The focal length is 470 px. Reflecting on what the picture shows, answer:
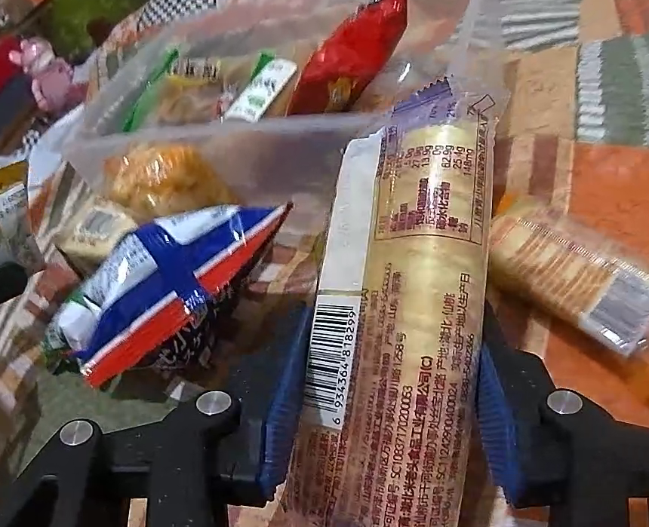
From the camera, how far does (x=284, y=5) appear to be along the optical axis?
0.284 meters

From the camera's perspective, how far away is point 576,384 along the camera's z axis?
13.6cm

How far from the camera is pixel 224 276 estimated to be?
0.508 feet

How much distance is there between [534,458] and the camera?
0.222 ft

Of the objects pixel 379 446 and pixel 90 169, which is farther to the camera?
pixel 90 169

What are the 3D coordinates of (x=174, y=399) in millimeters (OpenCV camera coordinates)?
(-63, 58, 183)

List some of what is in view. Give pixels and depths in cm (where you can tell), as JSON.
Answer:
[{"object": "long gold-wrapped biscuit roll", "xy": [420, 261], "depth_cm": 10.1}, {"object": "clear box", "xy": [216, 148]}]

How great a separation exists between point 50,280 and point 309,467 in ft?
0.865

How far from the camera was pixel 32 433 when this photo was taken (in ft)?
0.646

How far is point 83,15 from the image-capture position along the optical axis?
1.290 m

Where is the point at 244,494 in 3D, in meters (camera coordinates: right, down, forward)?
(-0.014, 0.039, 0.071)

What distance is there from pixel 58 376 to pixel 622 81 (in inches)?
13.55

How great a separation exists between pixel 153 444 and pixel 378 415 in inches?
1.84

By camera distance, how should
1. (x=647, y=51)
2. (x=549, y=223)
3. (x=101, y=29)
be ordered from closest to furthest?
(x=549, y=223) → (x=647, y=51) → (x=101, y=29)

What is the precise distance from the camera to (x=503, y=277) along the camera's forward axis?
0.160 m

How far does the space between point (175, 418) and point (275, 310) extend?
0.408 feet

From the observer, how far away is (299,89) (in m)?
0.204

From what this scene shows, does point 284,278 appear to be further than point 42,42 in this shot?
No
